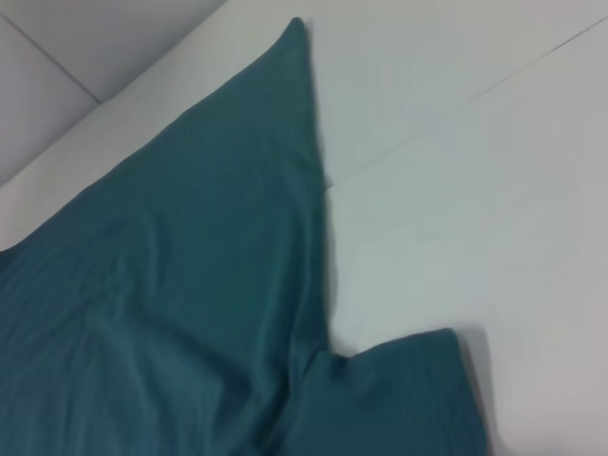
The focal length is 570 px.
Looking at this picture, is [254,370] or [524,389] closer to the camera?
[524,389]

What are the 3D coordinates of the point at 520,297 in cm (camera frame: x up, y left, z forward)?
(-3.0, -9.2, 25.3)

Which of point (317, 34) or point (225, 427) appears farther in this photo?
point (317, 34)

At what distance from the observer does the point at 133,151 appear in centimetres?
72.5

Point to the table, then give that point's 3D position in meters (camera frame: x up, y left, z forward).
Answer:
(475,90), at (0.086, -0.103, 0.359)

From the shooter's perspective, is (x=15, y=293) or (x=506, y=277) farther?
(x=15, y=293)

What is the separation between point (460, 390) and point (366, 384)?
0.05m

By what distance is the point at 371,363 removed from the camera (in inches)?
10.87

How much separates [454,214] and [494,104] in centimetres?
8.0

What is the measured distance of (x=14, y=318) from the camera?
0.62 metres

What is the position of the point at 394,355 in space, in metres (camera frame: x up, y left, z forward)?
(-0.059, -0.040, 0.271)

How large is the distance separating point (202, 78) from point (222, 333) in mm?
458

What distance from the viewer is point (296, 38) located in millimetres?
575

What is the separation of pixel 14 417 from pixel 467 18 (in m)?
0.47

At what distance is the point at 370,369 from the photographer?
274 millimetres

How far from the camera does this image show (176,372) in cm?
36.9

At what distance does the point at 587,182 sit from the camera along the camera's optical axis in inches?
10.51

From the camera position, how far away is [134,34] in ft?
2.99
